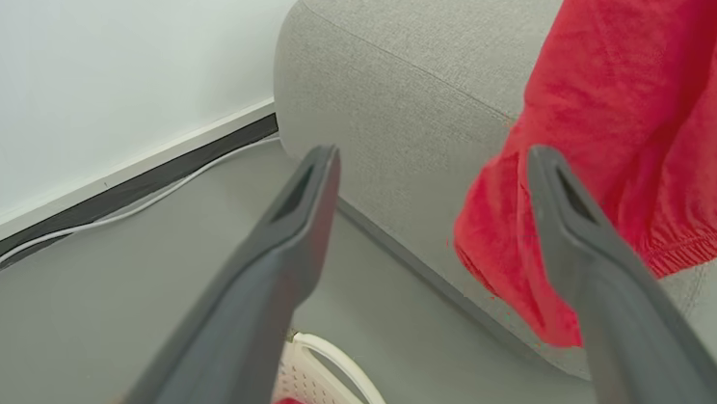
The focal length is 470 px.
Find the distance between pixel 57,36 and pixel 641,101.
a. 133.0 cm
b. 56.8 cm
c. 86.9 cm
b. 56.8 cm
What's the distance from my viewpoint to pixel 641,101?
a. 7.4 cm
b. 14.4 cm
b. 14.4 cm
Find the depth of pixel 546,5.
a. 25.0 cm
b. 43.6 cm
b. 43.6 cm
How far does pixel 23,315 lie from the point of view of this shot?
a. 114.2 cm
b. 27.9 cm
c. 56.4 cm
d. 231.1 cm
c. 56.4 cm
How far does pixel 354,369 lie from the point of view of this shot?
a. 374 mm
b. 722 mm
a. 374 mm
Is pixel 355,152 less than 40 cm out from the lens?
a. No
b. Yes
a. No
